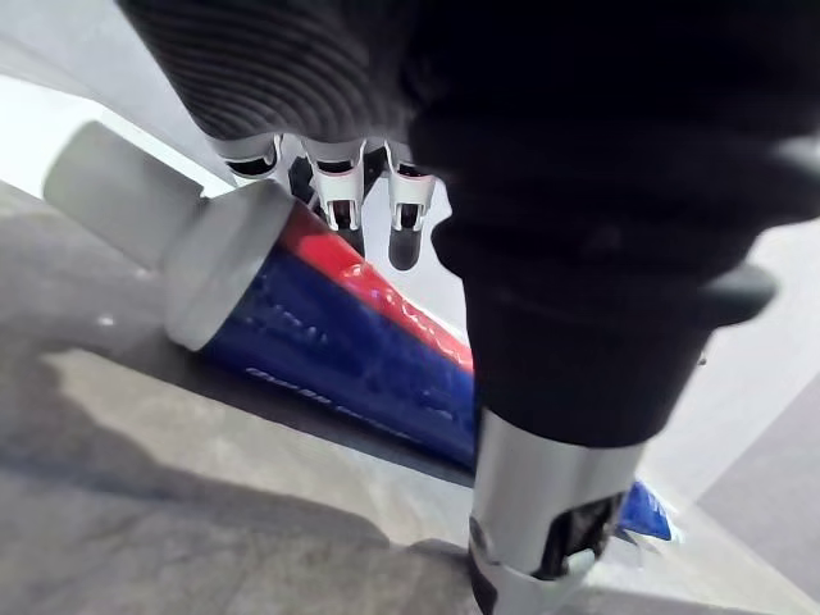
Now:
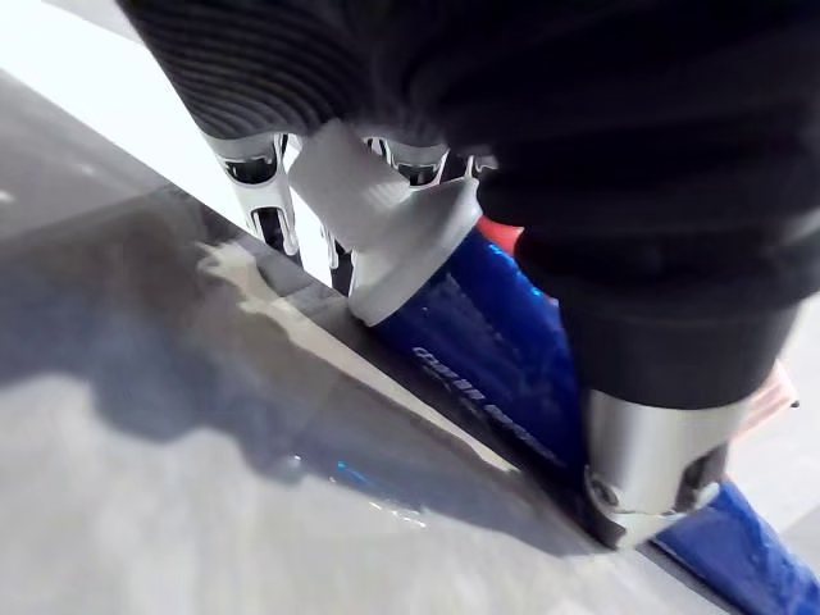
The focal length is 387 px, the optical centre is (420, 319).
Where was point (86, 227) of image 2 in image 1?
out of view
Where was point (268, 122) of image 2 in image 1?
on the gripper
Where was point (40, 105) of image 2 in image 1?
out of view
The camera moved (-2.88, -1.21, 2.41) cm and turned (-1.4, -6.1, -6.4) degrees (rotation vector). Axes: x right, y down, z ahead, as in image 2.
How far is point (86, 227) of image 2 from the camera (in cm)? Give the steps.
Same point in image 1: out of view, so can't triangulate
Estimated depth ≈ 7.9 cm
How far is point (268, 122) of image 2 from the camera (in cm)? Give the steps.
Same point in image 1: it moves with the camera, so can't triangulate
Estimated depth ≈ 7.4 cm
